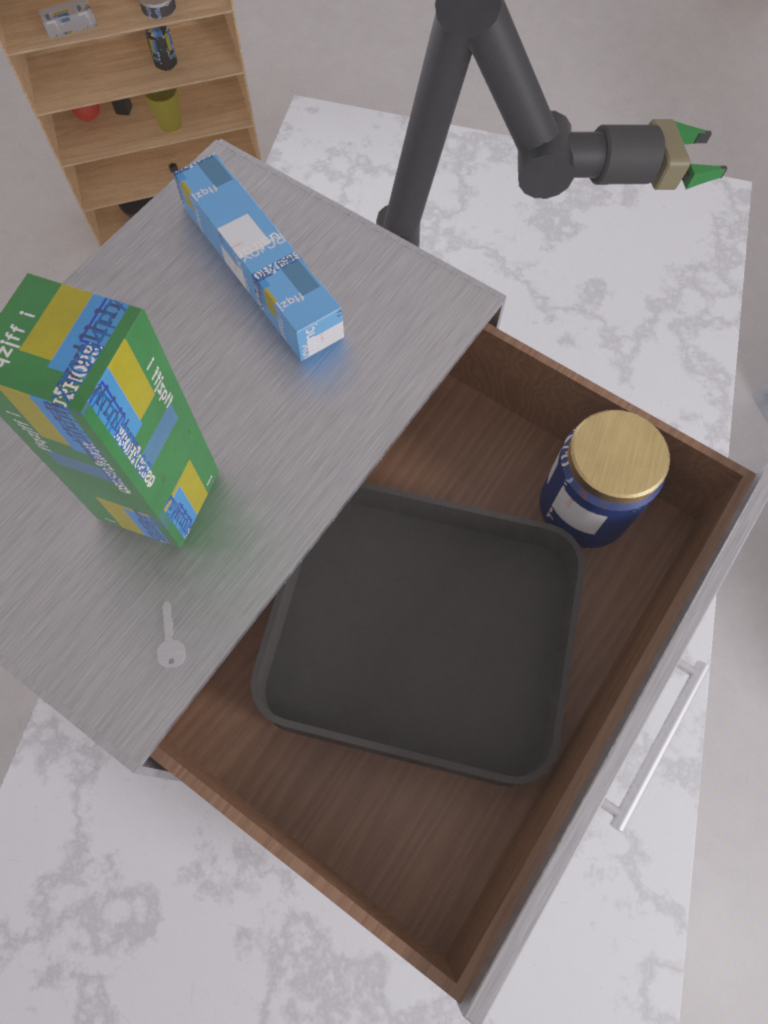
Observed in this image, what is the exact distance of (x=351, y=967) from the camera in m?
0.910

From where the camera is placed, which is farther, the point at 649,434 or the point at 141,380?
the point at 649,434

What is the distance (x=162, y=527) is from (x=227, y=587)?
0.213 feet

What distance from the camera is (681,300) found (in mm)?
1296

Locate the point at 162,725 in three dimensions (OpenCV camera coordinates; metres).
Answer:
(-0.150, 0.145, 0.501)

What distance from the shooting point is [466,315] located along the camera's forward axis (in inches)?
24.85

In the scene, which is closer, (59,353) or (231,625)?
(59,353)

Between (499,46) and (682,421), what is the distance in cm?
64.3

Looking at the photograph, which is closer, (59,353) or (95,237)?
(59,353)

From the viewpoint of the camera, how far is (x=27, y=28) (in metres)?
1.802

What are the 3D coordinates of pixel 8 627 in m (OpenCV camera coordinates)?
(-0.267, 0.082, 0.526)

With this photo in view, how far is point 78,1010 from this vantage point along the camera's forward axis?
0.891 meters

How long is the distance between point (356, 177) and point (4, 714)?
1504mm

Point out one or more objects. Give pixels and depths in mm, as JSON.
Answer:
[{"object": "jar", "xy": [604, 477], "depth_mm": 588}]

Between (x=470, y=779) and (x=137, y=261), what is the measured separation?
1.736 feet

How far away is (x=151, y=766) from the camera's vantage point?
52.4cm

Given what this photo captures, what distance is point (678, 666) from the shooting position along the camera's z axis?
58.6 centimetres

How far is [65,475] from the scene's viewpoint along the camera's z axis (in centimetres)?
47.9
